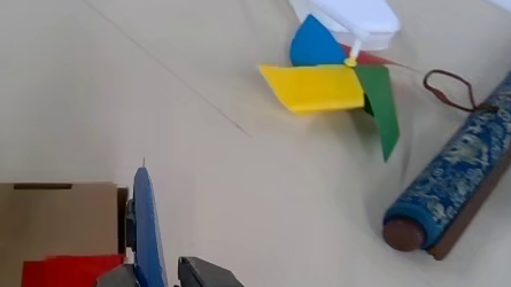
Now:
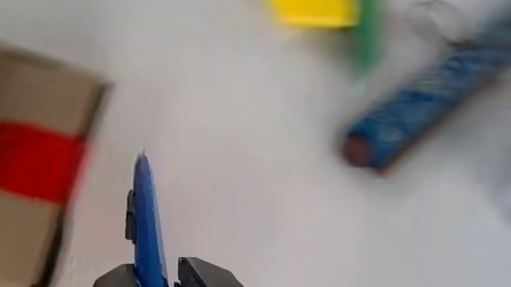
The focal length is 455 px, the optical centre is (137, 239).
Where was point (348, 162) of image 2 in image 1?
[394, 247]
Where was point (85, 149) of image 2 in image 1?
hidden
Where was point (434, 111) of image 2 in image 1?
[473, 181]
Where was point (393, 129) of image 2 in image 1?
[433, 205]
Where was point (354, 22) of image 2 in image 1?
[359, 103]
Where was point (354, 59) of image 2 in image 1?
[371, 138]
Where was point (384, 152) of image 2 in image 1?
[430, 231]
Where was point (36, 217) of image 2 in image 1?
out of view
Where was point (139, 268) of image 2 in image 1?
on the gripper
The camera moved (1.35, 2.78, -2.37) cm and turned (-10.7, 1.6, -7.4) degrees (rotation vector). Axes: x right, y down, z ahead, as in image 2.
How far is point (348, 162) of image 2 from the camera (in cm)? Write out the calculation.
Match in image 1: (394, 247)
Lens distortion: small
Corrected for the turn = (394, 247) rotated by (10.7, -1.6, 7.4) degrees = (382, 194)
Disparity in x = 382 − 348 = 34 px
Pixels from centre = 382 − 137 = 245 px
Depth = (focal length × move right − pixels from centre × move ahead) / disparity = (455 × 1.35 − 245 × (-2.37)) / 34 = (614.25 − (-580.65)) / 34 = 1194.9 / 34 = 35.1 cm
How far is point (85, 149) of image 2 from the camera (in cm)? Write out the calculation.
Match in image 1: hidden, so can't triangulate
Estimated depth ≈ 26.7 cm
